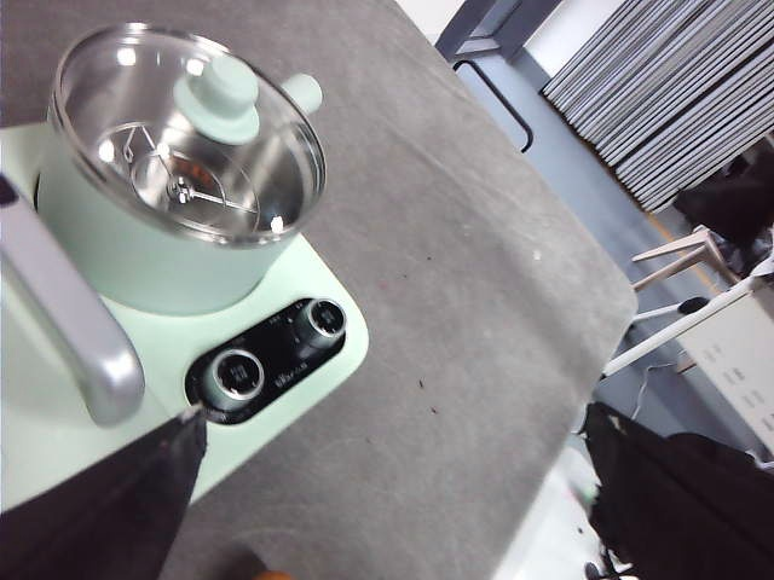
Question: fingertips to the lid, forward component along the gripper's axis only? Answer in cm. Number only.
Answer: 21.9

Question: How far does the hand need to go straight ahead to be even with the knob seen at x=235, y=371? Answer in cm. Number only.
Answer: 19.5

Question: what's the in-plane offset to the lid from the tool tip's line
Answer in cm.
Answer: left: 12.4; up: 4.8

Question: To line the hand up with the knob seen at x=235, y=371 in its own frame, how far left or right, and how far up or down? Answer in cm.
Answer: left: 10.0; down: 9.5

